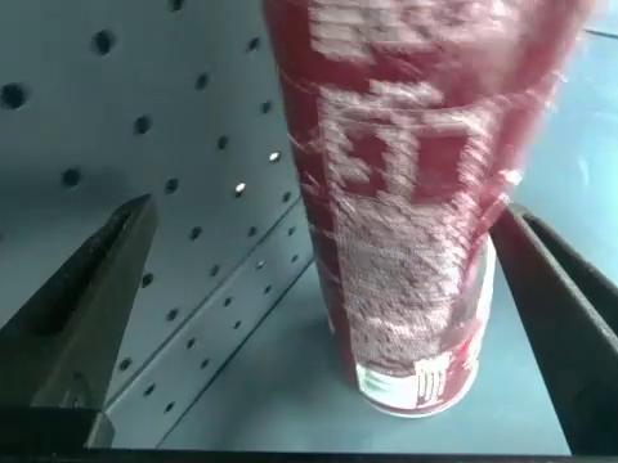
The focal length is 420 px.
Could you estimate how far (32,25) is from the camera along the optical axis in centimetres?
8.4

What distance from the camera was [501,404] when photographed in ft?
0.644

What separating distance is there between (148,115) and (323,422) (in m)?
0.147

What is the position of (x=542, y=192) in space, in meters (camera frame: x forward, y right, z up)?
(0.292, 0.157, 0.027)

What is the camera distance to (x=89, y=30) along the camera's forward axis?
9.5cm

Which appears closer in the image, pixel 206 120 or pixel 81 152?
pixel 81 152

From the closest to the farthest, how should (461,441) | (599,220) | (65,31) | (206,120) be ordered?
(65,31) → (206,120) → (461,441) → (599,220)

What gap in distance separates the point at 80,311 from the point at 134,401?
0.304 ft

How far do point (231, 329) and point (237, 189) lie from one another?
0.070 meters

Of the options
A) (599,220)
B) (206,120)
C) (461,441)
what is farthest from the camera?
(599,220)

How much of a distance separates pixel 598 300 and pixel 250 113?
4.77 inches

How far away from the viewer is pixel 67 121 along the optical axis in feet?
0.325

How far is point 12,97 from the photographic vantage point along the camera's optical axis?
0.284 feet

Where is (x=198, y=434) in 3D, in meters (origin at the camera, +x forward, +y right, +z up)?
(0.185, -0.049, -0.091)

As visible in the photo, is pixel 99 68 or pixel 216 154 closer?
pixel 99 68

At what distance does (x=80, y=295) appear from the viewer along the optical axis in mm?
88

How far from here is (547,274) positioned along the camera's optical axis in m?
0.099

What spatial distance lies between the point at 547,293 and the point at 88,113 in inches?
4.68

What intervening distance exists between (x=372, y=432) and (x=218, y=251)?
0.105m

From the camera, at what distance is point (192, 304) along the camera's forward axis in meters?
0.168

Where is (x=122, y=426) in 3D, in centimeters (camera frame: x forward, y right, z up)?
(15.7, -7.2, -7.5)

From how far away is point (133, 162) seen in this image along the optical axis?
12.1 cm

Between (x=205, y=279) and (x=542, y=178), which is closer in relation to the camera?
(x=205, y=279)
